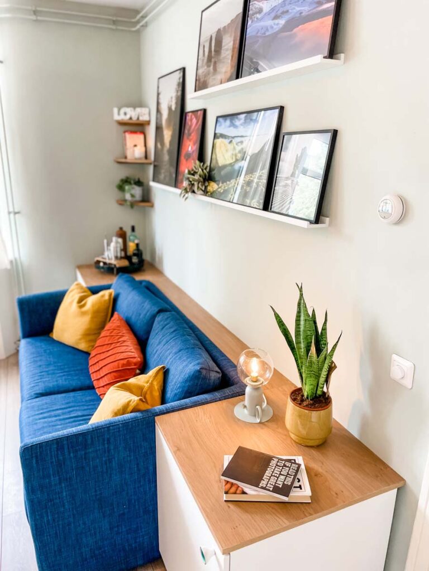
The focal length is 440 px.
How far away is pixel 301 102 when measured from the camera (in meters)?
1.65

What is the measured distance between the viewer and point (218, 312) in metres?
2.59

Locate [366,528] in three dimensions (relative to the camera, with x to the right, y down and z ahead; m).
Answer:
(0.47, 0.75, 1.35)

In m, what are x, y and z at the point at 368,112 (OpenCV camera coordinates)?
(0.48, -0.54, 1.35)

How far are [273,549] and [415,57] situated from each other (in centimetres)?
140

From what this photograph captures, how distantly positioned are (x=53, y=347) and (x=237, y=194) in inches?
61.9

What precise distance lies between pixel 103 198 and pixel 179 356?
2.29 meters

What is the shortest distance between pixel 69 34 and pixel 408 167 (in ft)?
10.2

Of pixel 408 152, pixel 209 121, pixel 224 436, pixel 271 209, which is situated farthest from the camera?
pixel 209 121

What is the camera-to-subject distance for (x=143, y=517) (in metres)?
1.73

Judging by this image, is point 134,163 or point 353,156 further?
point 134,163

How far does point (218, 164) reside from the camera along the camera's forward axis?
2.33 m

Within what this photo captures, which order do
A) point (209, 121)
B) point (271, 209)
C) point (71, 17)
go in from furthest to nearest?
point (71, 17), point (209, 121), point (271, 209)

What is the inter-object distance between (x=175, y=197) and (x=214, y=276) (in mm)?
824

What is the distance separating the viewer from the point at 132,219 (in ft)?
12.9

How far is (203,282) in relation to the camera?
2.76m

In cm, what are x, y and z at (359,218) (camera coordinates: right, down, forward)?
(47, -22, 142)

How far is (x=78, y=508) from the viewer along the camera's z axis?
1.62m

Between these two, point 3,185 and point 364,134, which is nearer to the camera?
point 364,134

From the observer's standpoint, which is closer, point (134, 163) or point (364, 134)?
point (364, 134)

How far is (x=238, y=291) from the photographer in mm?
2305

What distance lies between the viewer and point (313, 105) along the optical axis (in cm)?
159

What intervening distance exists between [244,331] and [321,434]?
895 mm
